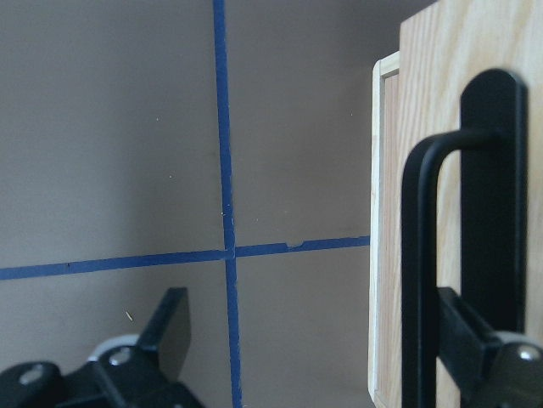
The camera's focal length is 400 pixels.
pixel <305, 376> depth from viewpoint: 15.4 in
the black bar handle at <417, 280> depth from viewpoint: 5.2 in
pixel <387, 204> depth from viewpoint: 13.8 in
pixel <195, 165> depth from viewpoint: 13.5 in
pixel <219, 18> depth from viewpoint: 13.0 in
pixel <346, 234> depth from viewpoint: 15.0 in
